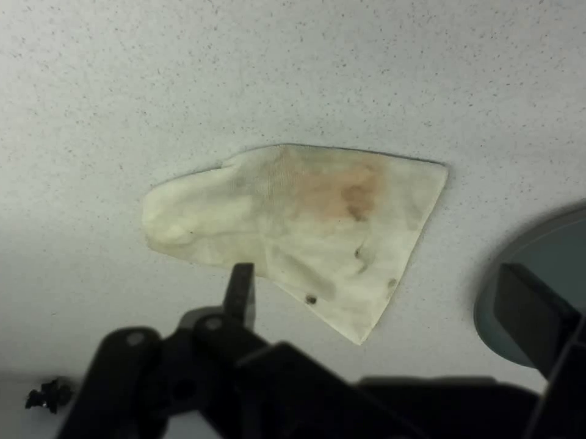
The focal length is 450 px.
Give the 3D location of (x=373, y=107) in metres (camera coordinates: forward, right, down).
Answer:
(0.383, 0.068, -0.096)

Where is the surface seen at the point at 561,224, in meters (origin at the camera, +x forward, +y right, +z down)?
(0.444, 0.264, 0.005)

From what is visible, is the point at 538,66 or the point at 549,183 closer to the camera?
the point at 538,66

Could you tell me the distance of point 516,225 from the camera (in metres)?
0.455

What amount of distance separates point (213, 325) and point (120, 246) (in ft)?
1.439

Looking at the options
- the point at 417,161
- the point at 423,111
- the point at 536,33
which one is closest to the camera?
the point at 536,33

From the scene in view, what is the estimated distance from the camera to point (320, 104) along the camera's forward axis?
385 millimetres

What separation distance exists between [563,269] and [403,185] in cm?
20.8

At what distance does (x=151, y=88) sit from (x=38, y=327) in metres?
0.432

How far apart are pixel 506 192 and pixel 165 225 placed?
35.0cm

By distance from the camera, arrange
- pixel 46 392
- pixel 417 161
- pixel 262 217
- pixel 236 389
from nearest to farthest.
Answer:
pixel 236 389 < pixel 417 161 < pixel 262 217 < pixel 46 392

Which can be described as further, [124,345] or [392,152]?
[392,152]

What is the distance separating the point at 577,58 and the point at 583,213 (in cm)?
16.2

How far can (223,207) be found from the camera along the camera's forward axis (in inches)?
18.33

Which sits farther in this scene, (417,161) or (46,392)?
(46,392)

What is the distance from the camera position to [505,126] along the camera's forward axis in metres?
0.386

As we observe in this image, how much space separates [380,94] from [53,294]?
0.481 metres

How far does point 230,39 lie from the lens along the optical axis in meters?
0.355

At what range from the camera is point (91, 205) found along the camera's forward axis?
47.7 cm

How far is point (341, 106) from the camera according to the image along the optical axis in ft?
1.261

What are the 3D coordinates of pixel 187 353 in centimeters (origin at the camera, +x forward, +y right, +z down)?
(11.2, -2.7, 3.4)

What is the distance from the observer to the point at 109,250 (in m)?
0.520

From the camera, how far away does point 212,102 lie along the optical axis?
39.0 centimetres
